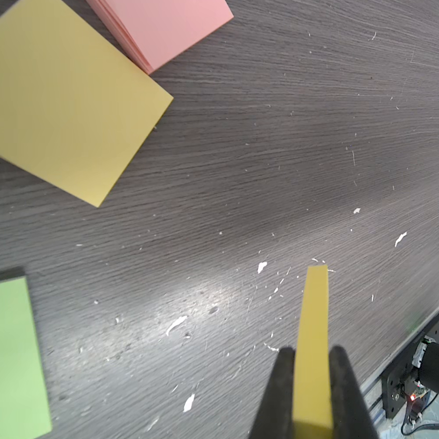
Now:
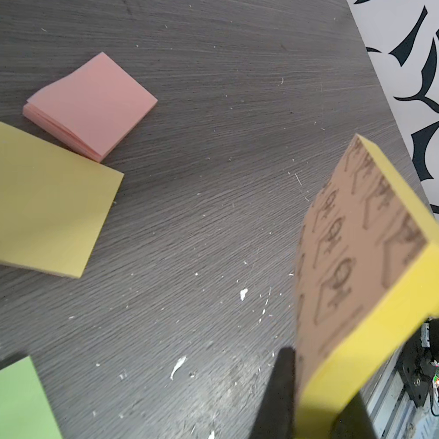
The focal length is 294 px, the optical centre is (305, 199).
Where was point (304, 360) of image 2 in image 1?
moved
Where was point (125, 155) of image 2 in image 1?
[180, 73]
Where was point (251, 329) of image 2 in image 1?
[258, 305]
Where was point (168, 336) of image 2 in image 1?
[174, 290]
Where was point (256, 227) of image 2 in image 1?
[296, 199]
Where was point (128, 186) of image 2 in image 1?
[174, 113]
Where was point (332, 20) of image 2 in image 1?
out of view
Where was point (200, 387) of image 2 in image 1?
[192, 350]
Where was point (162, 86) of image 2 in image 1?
out of view
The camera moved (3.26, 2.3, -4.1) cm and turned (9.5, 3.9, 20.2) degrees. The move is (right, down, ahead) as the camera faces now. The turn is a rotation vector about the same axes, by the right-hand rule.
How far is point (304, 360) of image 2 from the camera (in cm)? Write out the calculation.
In image 1: it moved, so can't triangulate
Depth ≈ 6.6 cm
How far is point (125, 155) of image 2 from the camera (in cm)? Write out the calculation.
In image 1: (180, 73)
Lens distortion: small, but non-square pixels can throw off triangulation
Depth ≈ 23.6 cm
